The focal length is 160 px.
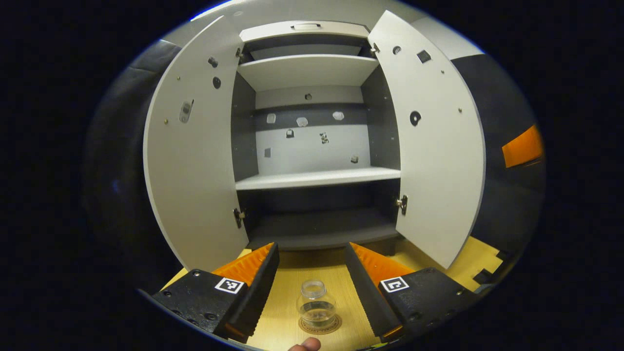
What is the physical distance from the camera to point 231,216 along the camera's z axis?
335 mm

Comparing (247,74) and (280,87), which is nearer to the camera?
(247,74)

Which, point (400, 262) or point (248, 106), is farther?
point (248, 106)

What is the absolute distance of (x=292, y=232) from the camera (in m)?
0.454

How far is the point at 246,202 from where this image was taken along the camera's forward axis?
1.448 ft

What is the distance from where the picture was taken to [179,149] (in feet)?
0.584

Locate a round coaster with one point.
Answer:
[320,331]

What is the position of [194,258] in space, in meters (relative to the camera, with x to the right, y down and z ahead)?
(-0.197, 0.155, 0.171)

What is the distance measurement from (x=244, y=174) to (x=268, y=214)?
0.672 feet

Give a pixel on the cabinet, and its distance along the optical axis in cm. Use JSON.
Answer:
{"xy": [312, 146], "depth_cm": 63.4}

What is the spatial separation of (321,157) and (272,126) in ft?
0.841

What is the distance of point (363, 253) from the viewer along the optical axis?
117mm

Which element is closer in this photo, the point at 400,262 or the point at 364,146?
the point at 400,262

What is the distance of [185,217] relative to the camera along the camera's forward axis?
0.600ft

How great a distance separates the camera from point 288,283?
1.158 feet

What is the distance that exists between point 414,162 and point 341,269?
1.349 feet

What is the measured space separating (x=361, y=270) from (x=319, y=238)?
34.1cm

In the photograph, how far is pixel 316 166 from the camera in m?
0.648

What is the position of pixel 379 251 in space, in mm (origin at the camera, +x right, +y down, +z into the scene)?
(241, 297, 457)
